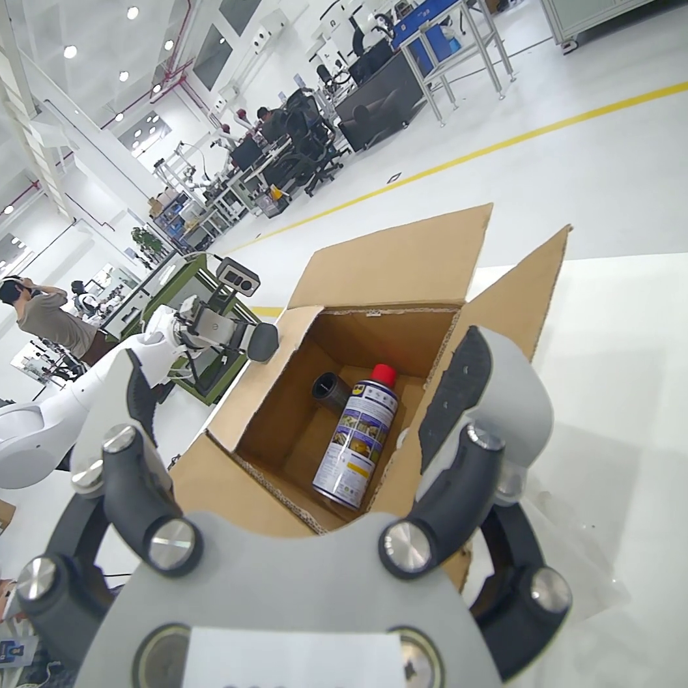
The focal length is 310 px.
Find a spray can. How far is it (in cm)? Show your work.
Position in the image: (347, 466)
Edge pixels: (333, 500), (388, 366)
Size in the image = sqrt((388 - 333)**2 + (500 - 366)**2) = 145 px
Real size ~ 19.2 cm
Depth = focal length * real size / size in the image = 310 * 19.2 / 145 = 41.0 cm
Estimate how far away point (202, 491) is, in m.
0.366
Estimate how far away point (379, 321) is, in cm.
37.4
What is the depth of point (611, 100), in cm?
152.5
